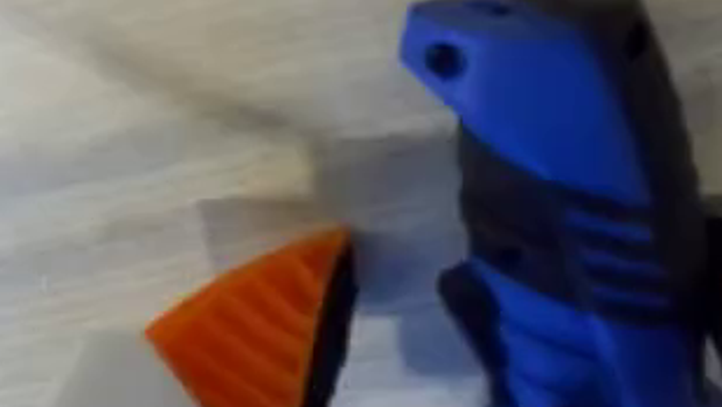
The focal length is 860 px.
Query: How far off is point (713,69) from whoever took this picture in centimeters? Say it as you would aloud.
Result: Seventeen centimetres
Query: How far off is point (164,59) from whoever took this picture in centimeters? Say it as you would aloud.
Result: Nineteen centimetres
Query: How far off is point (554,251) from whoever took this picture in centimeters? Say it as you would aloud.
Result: Seventeen centimetres
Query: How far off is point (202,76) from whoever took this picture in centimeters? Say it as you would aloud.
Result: Nineteen centimetres
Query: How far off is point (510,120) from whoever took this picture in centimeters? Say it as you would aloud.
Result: Fifteen centimetres
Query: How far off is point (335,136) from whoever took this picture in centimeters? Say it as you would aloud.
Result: Nineteen centimetres
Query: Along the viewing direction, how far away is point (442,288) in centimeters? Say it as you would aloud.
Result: Twenty centimetres
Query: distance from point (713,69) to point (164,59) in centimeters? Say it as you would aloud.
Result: Eleven centimetres
